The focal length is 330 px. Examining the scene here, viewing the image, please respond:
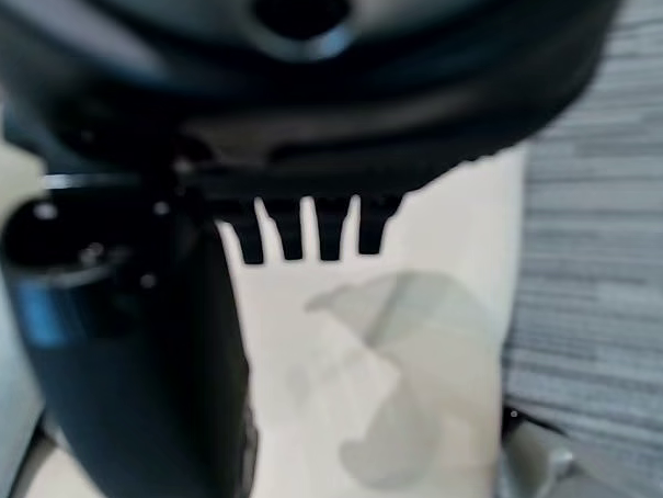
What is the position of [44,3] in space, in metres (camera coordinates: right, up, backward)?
(-0.037, 0.032, -0.042)

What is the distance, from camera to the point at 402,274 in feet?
0.80

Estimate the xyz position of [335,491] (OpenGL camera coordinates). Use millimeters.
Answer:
(3, -151, -200)

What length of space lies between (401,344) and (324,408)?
6.8 cm

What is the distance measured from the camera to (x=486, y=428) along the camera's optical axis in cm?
22.3

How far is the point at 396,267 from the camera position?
24.7 cm

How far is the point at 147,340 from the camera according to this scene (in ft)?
0.22

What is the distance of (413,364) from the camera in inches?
8.59

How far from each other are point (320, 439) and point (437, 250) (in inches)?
6.09

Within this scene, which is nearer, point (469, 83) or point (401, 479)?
point (469, 83)

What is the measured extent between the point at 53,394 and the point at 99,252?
32mm

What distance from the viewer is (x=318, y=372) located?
235mm

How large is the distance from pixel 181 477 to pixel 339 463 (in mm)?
153

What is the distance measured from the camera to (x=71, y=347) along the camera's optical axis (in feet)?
0.20

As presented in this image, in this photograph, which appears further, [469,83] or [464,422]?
[464,422]

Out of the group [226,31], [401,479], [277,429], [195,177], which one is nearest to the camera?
[226,31]

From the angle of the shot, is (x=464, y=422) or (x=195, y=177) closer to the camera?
(x=195, y=177)

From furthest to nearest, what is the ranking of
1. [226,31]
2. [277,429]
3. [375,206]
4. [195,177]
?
[277,429], [375,206], [195,177], [226,31]

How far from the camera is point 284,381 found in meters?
0.24

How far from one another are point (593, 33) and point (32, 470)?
50.4 centimetres

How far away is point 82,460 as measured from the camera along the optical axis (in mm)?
77

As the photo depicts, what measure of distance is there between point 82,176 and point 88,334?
32 mm

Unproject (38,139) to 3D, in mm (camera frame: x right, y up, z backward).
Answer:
(-55, 20, -62)
